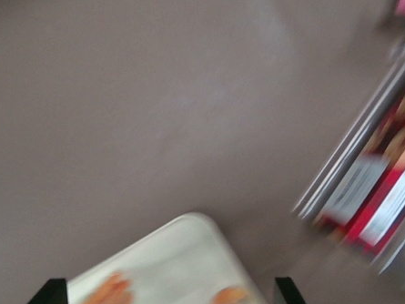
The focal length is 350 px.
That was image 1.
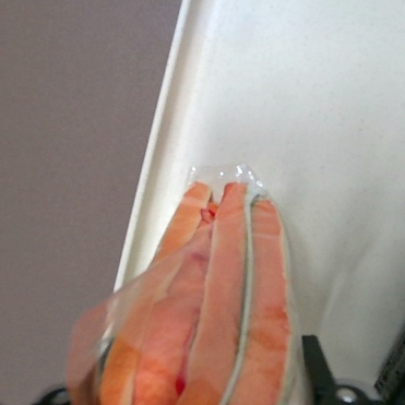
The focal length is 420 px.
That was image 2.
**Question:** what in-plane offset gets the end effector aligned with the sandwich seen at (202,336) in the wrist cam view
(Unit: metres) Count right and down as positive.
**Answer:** -0.001, -0.024

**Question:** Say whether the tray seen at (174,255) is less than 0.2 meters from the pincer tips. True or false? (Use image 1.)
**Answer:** False.

